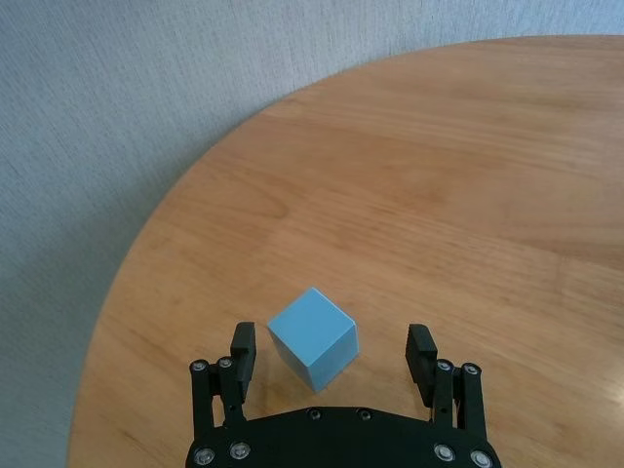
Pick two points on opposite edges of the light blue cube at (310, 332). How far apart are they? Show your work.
Physical span: about 4.1 cm
Endpoints: (287, 307), (344, 367)
Span in pixels = sqrt((344 - 287)^2 + (367 - 307)^2) = 83 px
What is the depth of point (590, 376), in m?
0.169
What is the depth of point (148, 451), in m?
0.175
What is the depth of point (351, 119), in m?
0.342
